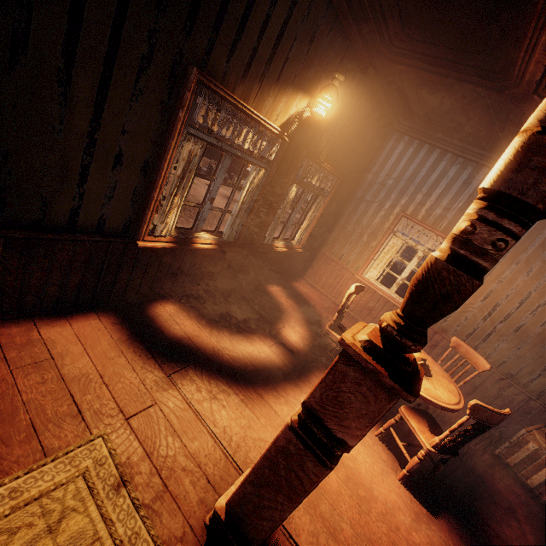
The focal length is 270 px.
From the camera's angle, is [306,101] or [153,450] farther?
[306,101]

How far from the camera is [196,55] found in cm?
220

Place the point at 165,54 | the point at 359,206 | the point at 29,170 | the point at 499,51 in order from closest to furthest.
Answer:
the point at 29,170 < the point at 165,54 < the point at 499,51 < the point at 359,206

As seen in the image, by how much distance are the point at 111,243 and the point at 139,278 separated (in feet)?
1.99

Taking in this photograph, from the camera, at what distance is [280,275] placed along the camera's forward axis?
587cm

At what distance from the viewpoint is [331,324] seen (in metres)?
3.87

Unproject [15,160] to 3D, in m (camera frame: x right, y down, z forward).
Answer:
(-1.69, -0.74, 1.79)

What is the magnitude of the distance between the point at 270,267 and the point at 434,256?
4.23 m

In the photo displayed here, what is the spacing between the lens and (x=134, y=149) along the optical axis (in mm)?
2277

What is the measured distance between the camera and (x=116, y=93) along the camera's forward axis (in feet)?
6.45

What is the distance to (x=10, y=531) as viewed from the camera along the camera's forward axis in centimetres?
137

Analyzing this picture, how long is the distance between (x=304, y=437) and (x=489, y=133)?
16.7 feet

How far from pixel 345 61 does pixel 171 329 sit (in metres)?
3.97

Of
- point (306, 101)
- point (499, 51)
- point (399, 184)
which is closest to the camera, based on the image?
point (499, 51)

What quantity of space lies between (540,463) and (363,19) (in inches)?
243

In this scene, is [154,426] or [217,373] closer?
[154,426]

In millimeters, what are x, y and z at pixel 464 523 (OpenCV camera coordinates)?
(1951, 2551, 2781)

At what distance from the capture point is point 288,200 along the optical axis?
435 cm

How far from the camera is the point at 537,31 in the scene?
86.0 inches

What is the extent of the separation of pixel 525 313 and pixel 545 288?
0.50 metres

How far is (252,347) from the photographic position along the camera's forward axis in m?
3.56

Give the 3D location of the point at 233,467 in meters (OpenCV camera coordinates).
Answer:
(-0.32, 1.55, 2.17)

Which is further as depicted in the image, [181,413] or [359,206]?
[359,206]
